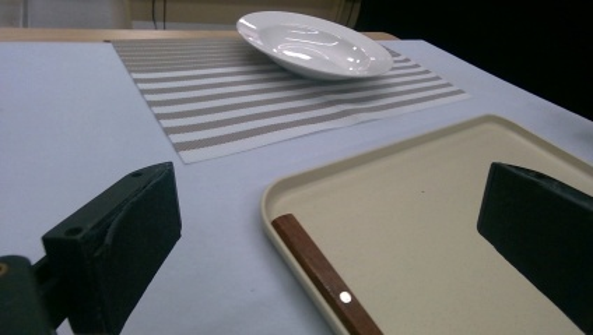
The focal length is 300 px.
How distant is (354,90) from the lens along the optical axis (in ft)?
1.296

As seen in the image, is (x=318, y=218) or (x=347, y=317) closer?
(x=347, y=317)

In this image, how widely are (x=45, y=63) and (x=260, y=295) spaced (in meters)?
0.307

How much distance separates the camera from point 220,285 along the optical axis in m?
0.161

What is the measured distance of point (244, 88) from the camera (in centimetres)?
33.3

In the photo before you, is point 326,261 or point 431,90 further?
point 431,90

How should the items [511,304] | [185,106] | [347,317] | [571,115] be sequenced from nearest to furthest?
[347,317]
[511,304]
[185,106]
[571,115]

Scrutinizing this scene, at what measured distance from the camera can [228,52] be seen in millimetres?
402

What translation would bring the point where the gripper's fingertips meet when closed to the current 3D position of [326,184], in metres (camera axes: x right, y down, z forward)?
(0.013, 0.011, 0.123)

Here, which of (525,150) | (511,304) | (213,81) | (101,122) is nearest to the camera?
(511,304)

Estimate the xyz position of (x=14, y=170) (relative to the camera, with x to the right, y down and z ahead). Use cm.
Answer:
(-17.8, 0.2, 19.0)

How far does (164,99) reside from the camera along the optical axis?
0.933ft

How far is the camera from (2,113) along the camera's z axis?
22.6 centimetres

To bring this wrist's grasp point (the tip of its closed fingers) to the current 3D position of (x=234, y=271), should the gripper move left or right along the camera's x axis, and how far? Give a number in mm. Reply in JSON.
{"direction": "left", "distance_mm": 45}

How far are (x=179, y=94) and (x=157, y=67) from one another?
0.060 metres

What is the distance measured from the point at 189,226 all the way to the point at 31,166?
113 millimetres

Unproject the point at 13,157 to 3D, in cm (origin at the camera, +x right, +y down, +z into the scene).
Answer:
(-18.6, -0.7, 19.8)

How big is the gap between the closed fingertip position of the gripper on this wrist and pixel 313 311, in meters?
0.090

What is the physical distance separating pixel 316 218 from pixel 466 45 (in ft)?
3.814

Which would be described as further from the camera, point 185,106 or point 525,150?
point 525,150

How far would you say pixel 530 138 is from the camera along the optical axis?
376 millimetres

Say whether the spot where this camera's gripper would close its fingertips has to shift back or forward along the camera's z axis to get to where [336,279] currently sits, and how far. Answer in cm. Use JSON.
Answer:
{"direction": "forward", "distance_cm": 5.3}

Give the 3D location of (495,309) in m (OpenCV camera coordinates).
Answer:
(0.124, 0.088, 0.187)

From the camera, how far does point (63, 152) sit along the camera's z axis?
0.688 feet

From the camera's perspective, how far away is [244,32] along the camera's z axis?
0.372 m

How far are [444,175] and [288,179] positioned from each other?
0.159 metres

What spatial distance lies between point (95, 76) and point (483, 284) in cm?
37.0
